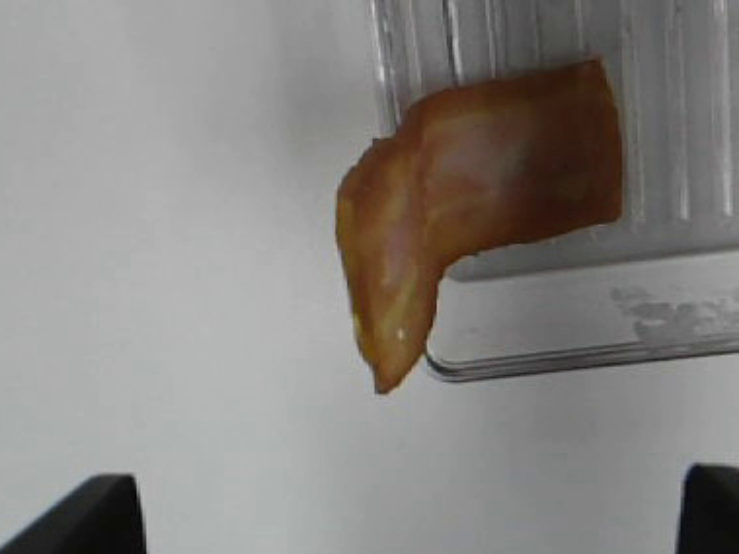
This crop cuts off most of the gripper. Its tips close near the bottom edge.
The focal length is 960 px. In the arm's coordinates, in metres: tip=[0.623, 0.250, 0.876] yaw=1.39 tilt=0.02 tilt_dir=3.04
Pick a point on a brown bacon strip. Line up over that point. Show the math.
Brown bacon strip: pixel (470, 201)
Going straight down, the gripper lands at: (403, 341)
Offset right in the image ~ 0.018 m
Offset up in the image ~ 0.008 m
Image right, in the arm's axes = (cos(yaw), sin(yaw)) = (cos(1.39), sin(1.39)) = (0.180, 0.984)
Image up, in the arm's axes = (-sin(yaw), cos(yaw)) = (-0.984, 0.180)
Move = offset right * image right + offset up * image up = 0.018 * (0.180, 0.984) + 0.008 * (-0.984, 0.180) = (-0.005, 0.019) m
New position = tip + move = (0.623, 0.250) + (-0.005, 0.019) = (0.618, 0.269) m
Length of the move = sqrt((-0.005)**2 + 0.019**2) = 0.01965 m
Lined up before the move (within 0.02 m)? 0.01965 < 0.02, so yes
